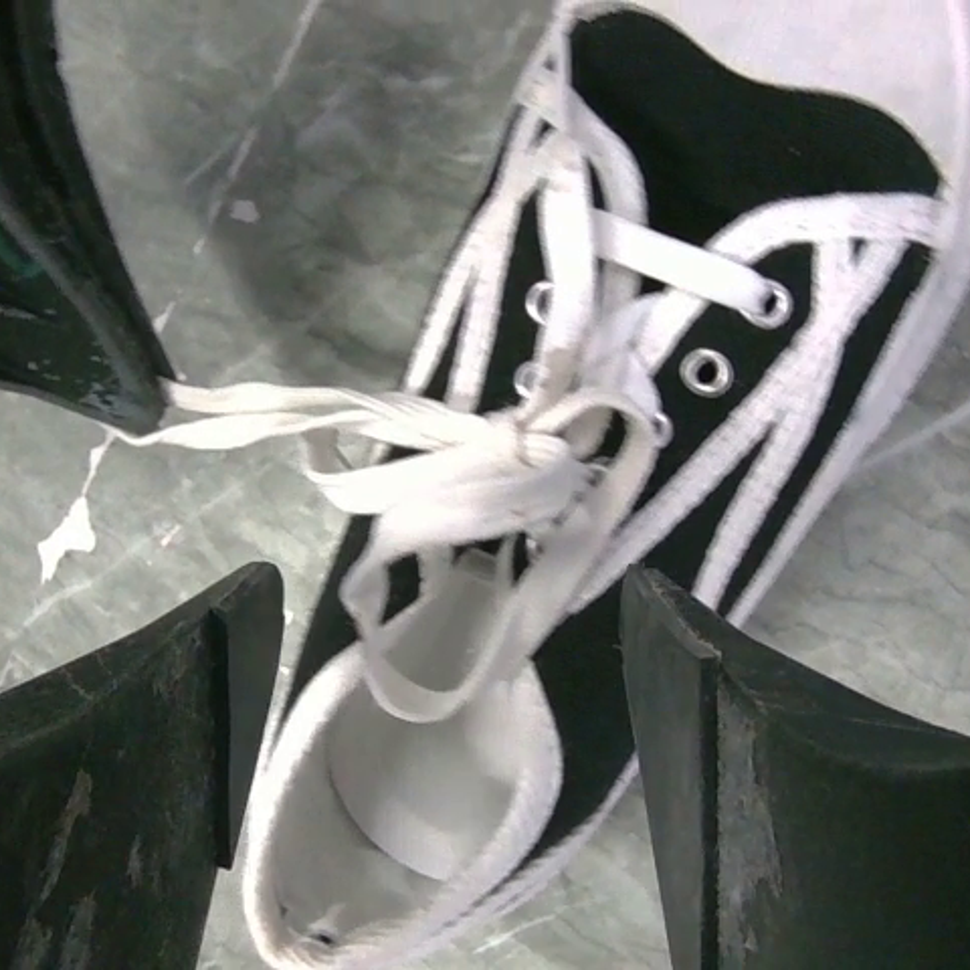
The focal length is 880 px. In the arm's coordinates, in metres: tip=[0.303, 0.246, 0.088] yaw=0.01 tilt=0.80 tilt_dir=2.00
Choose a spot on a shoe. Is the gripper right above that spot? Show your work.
Shoe: at (720, 253)
Spot straight below the gripper: (498, 561)
Gap right in the picture ≈ 0.038 m
Gap up in the picture ≈ 0.057 m
Picture right, in the arm's axes = (cos(yaw), sin(yaw)) = (cos(0.01), sin(0.01)) = (1.000, 0.010)
Picture up, in the arm's axes = (-sin(yaw), cos(yaw)) = (-0.010, 1.000)
Move = gap right · picture right + gap up · picture up = 0.038 · (1.000, 0.010) + 0.057 · (-0.010, 1.000) = (0.037, 0.057) m
New position = tip + move = (0.303, 0.246) + (0.037, 0.057) = (0.340, 0.303) m
Distance to move = √(0.037² + 0.057²) = 0.068 m
Lined up (within 0.02 m)? 0.068 ≥ 0.02, so no
